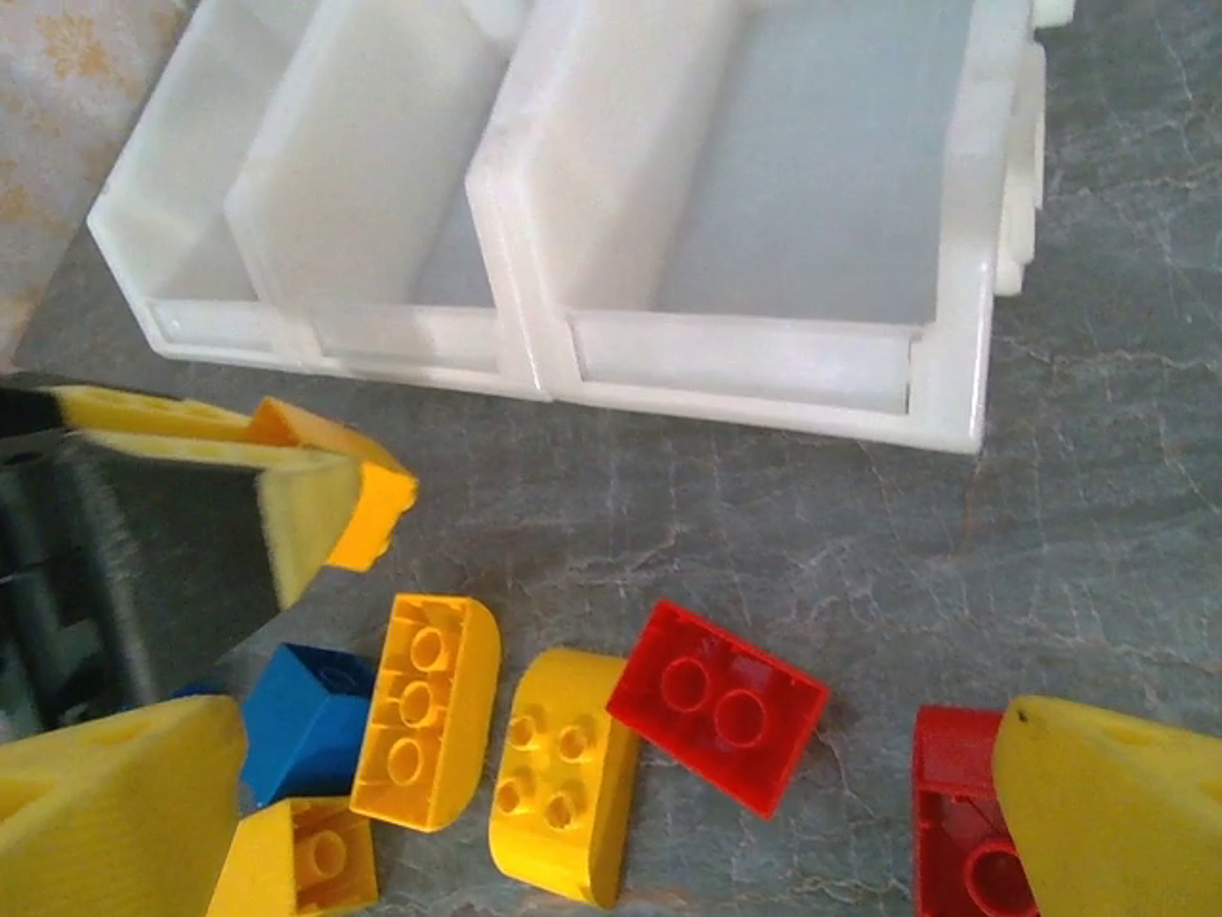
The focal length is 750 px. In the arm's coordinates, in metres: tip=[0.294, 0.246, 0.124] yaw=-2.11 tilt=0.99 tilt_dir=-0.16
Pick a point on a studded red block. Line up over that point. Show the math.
Studded red block: pixel (711, 698)
Where the gripper would land: (844, 762)
Error right in the image ≈ -0.025 m
Error up in the image ≈ 0.014 m
Image right, in the arm's axes = (cos(yaw), sin(yaw)) = (cos(-2.11), sin(-2.11)) = (-0.513, -0.858)
Image up, in the arm's axes = (-sin(yaw), cos(yaw)) = (0.858, -0.513)
Move = error right · image right + error up · image up = -0.025 · (-0.513, -0.858) + 0.014 · (0.858, -0.513) = (0.025, 0.014) m
Goal = tip + move = (0.294, 0.246) + (0.025, 0.014) = (0.319, 0.260) m
Distance to move = √(0.025² + 0.014²) = 0.029 m
Lined up before moving (within 0.02 m)? 0.029 ≥ 0.02, so no
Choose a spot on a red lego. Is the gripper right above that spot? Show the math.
Red lego: pixel (969, 874)
Where the gripper would land: (844, 762)
Error right in the image ≈ 0.027 m
Error up in the image ≈ -0.021 m
Image right, in the arm's axes = (cos(yaw), sin(yaw)) = (cos(-2.11), sin(-2.11)) = (-0.513, -0.858)
Image up, in the arm's axes = (-sin(yaw), cos(yaw)) = (0.858, -0.513)
Move = error right · image right + error up · image up = 0.027 · (-0.513, -0.858) + (-0.021) · (0.858, -0.513) = (-0.032, -0.012) m
Goal = tip + move = (0.294, 0.246) + (-0.032, -0.012) = (0.262, 0.234) m
Distance to move = √((-0.032)² + (-0.012)²) = 0.034 m
Lined up (within 0.02 m)? 0.034 ≥ 0.02, so no
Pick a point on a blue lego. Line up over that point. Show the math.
Blue lego: pixel (308, 705)
Where the gripper would land: (844, 762)
Error right in the image ≈ -0.152 m
Error up in the image ≈ 0.018 m
Image right, in the arm's axes = (cos(yaw), sin(yaw)) = (cos(-2.11), sin(-2.11)) = (-0.513, -0.858)
Image up, in the arm's axes = (-sin(yaw), cos(yaw)) = (0.858, -0.513)
Move = error right · image right + error up · image up = -0.152 · (-0.513, -0.858) + 0.018 · (0.858, -0.513) = (0.093, 0.121) m
Goal = tip + move = (0.294, 0.246) + (0.093, 0.121) = (0.387, 0.367) m
Distance to move = √(0.093² + 0.121²) = 0.153 m
Lined up before moving (within 0.02 m)? 0.153 ≥ 0.02, so no
